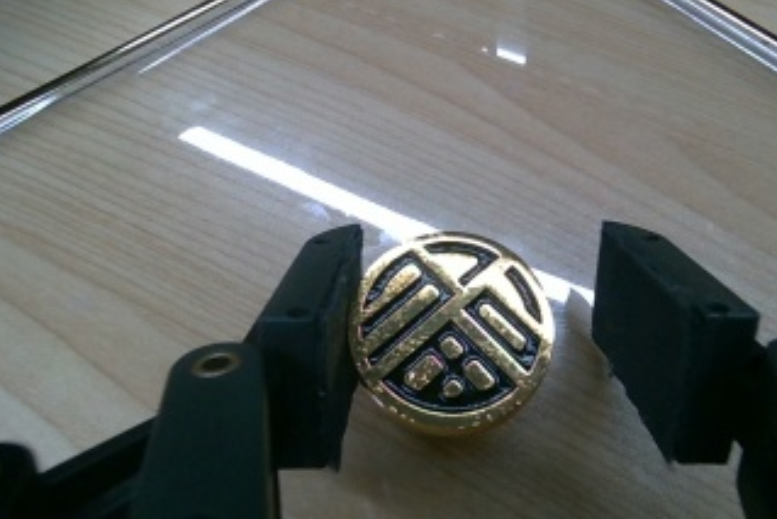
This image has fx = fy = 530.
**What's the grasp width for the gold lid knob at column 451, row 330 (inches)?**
1.2 in

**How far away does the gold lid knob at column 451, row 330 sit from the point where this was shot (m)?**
0.082 m

